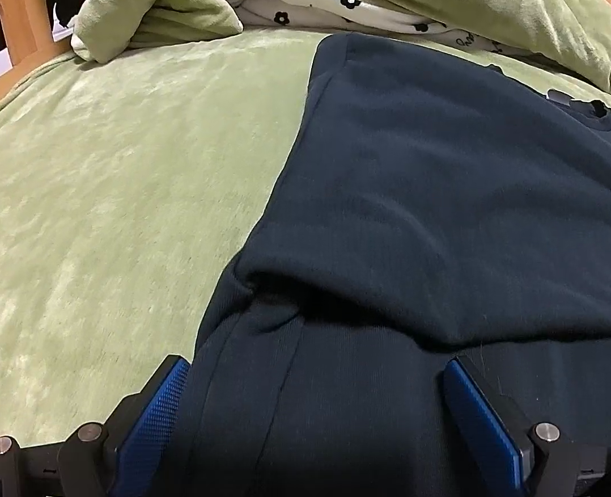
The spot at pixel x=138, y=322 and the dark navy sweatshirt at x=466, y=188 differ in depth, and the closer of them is the spot at pixel x=138, y=322.
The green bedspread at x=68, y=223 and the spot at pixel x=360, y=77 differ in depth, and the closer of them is the green bedspread at x=68, y=223.
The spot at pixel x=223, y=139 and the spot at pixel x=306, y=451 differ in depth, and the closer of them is the spot at pixel x=306, y=451.
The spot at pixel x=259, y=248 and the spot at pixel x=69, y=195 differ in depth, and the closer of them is the spot at pixel x=259, y=248.
